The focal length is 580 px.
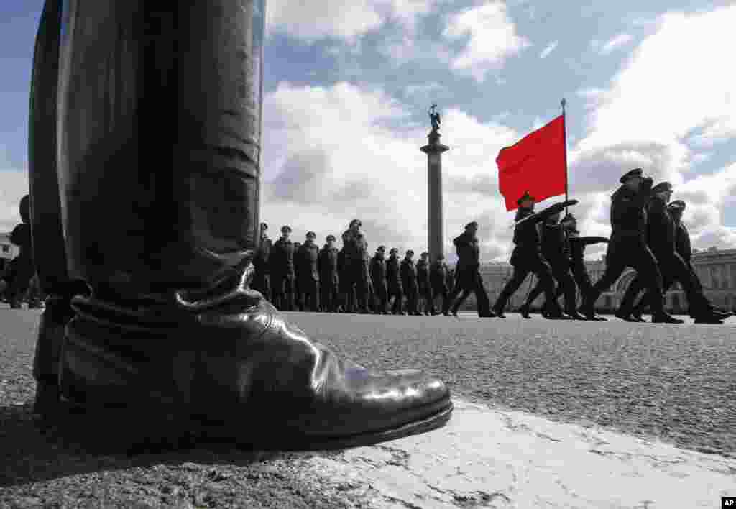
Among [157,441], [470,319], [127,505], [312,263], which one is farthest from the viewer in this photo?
[312,263]

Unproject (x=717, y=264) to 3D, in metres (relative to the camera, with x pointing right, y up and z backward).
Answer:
(24.90, -0.69, -41.50)

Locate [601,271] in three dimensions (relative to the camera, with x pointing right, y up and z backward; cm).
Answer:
(1700, -123, -4234)

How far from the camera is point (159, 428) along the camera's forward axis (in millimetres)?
668

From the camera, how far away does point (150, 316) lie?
683 millimetres

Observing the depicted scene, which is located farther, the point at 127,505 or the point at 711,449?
the point at 711,449

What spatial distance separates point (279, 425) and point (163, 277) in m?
0.22

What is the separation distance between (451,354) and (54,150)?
1502mm

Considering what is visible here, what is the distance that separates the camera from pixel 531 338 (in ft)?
9.55

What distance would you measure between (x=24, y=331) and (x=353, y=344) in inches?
80.1

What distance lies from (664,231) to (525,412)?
19.6ft

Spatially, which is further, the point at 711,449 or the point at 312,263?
the point at 312,263

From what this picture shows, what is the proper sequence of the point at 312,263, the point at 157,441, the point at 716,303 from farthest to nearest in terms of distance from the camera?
the point at 716,303 > the point at 312,263 > the point at 157,441

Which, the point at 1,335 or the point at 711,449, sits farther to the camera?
the point at 1,335

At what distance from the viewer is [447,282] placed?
65.1 ft

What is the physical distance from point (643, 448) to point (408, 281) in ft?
50.5

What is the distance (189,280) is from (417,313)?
13133mm

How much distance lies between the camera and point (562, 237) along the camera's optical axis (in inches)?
319

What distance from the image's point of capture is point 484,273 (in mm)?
43906

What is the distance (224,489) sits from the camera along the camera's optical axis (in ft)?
1.89

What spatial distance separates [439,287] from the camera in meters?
16.6

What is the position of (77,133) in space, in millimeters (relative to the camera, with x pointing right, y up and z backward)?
(-351, 146, -703)

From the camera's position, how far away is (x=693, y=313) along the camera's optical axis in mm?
5688
